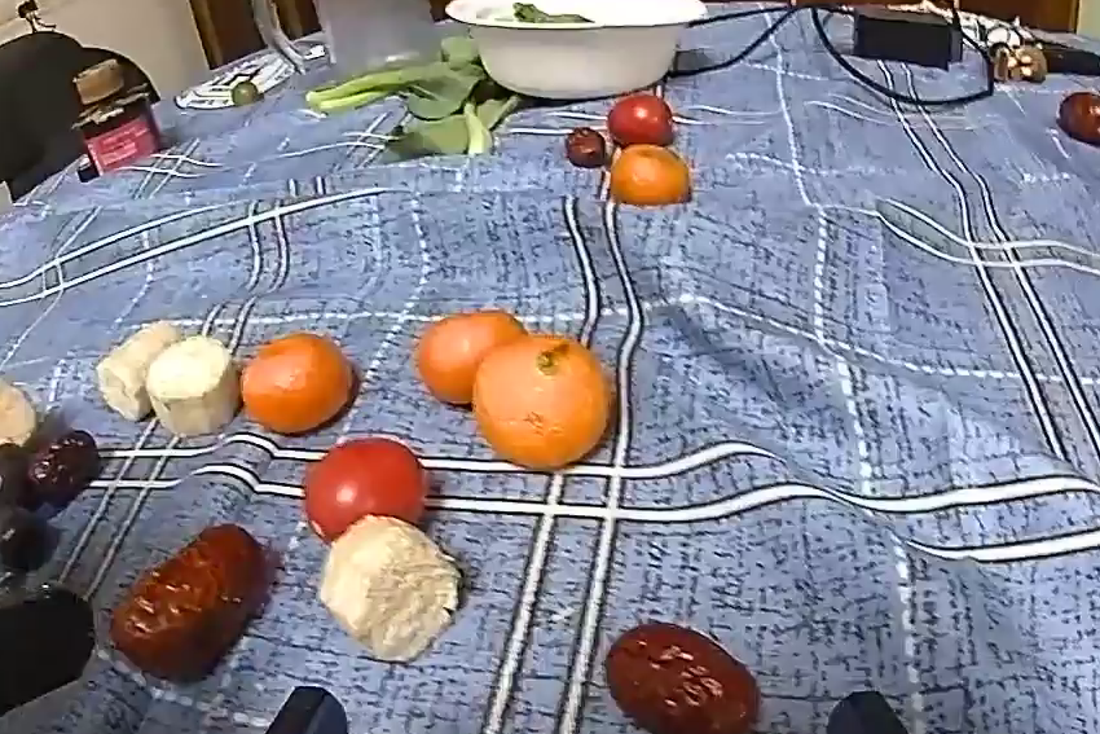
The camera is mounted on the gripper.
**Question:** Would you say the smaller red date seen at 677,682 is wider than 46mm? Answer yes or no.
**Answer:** no

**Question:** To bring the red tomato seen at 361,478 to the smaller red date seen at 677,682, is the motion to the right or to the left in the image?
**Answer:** right

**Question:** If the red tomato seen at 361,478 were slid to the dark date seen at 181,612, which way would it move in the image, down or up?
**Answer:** down

